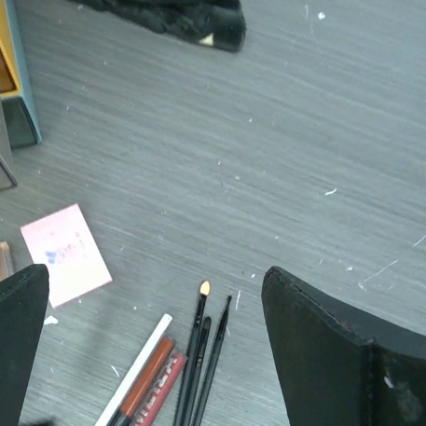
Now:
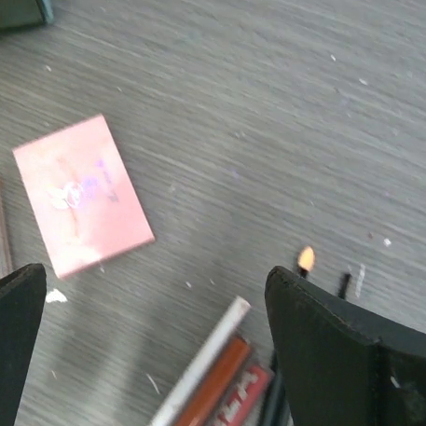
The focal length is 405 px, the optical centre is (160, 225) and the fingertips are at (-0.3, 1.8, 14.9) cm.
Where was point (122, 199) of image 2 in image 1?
[91, 256]
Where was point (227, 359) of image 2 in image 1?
[159, 351]
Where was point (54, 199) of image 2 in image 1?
[48, 257]
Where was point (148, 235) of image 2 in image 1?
[108, 278]
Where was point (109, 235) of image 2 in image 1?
[84, 279]
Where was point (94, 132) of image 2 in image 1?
[72, 214]
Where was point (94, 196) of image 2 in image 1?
[73, 255]
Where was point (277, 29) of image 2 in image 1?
[184, 145]
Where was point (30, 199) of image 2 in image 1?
[32, 258]
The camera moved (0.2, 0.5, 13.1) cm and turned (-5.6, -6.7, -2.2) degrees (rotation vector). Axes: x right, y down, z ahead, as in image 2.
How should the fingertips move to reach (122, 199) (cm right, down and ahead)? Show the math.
Match in image 1: (91, 256)
Lens distortion: small
With the camera's turn undone = (91, 256) rotated by (5.6, 6.7, 2.2) degrees = (139, 214)
Shift in x = 139 - 122 = 17 px
Pixels from centre = 139 - 160 = -21 px
Depth = (focal length * move right - pixels from centre * move ahead) / shift = (405 * 0.2 - (-21) * 13.1) / 17 = (81 - (-275.1)) / 17 = 356.1 / 17 = 20.9 cm
Right of the camera = (x - centre x) * depth / focal length = (122 - 160) * 20.9 / 405 = -2.0 cm
Down from the camera = (y - centre y) * depth / focal length = (199 - 225) * 20.9 / 405 = -1.3 cm
From the fingertips = (right, down, depth) - fingertips = (-2.0, -1.3, 20.9) - (-0.3, 1.8, 14.9) = (-1.7, -3.1, 6.0) cm
Between the fingers? no
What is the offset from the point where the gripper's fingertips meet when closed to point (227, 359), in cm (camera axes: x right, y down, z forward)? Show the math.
Match in image 1: (159, 351)
Lens distortion: small
With the camera's turn undone = (159, 351) rotated by (5.6, 6.7, 2.2) degrees = (202, 310)
Shift in y = 310 - 359 = -49 px
Pixels from centre = 310 - 225 = 85 px
Depth = (focal length * move down - pixels from centre * move ahead) / shift = (405 * 0.5 - 85 * 13.1) / (-49) = (202.5 - 1113.5) / (-49) = -911 / (-49) = 18.6 cm
Right of the camera = (x - centre x) * depth / focal length = (227 - 160) * 18.6 / 405 = 3.1 cm
Down from the camera = (y - centre y) * depth / focal length = (359 - 225) * 18.6 / 405 = 6.2 cm
From the fingertips = (right, down, depth) - fingertips = (3.1, 6.2, 18.6) - (-0.3, 1.8, 14.9) = (3.4, 4.4, 3.7) cm
Between the fingers? no
